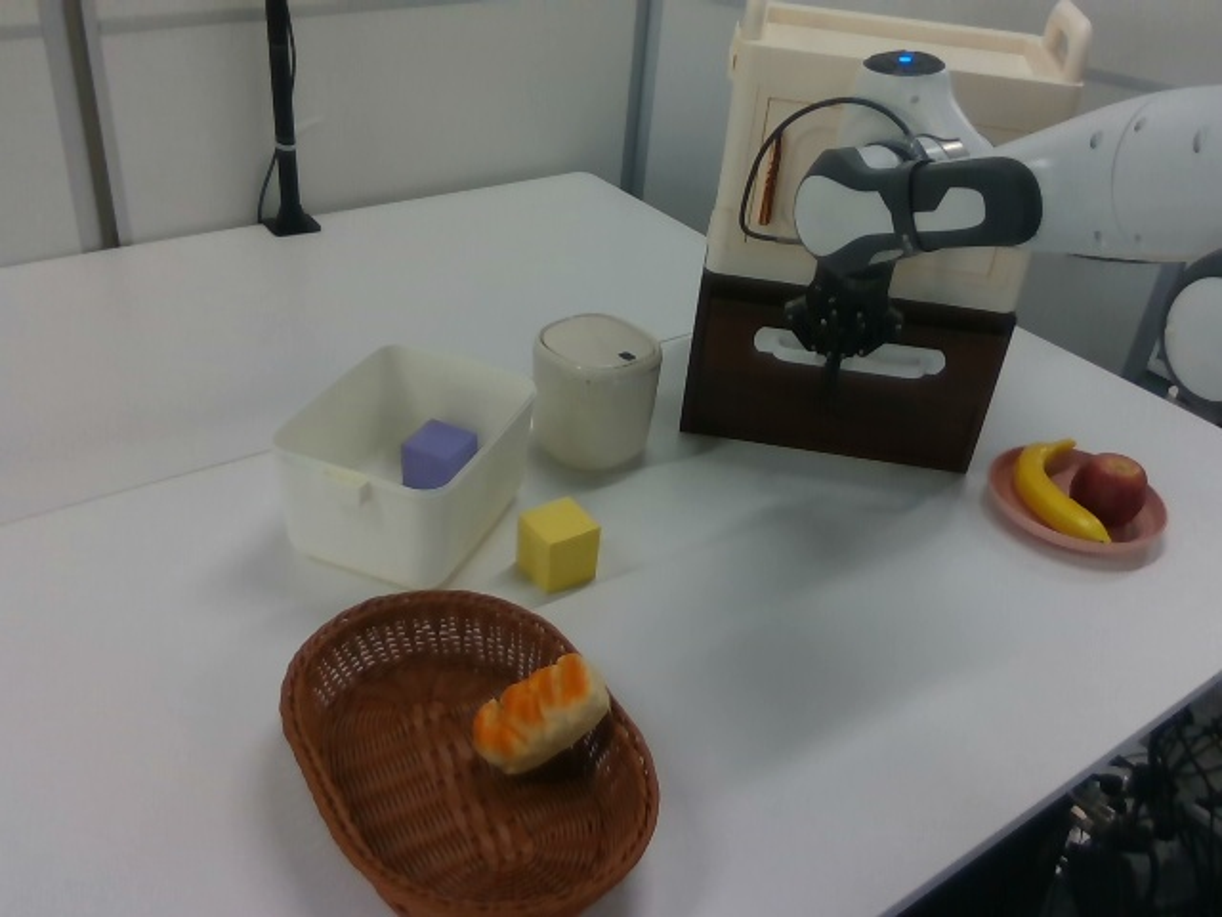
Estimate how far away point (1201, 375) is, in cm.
63.2
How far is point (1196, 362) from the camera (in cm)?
63.3
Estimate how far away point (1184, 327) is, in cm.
63.8
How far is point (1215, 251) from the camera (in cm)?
70.6
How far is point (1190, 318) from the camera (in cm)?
63.4
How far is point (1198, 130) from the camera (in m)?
0.68
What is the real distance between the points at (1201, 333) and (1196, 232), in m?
0.11
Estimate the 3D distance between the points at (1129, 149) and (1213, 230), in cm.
7.5
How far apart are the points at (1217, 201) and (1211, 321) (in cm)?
10.1
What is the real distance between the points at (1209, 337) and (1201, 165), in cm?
12.3
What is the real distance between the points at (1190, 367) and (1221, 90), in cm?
18.5
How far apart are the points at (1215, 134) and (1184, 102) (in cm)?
4.4
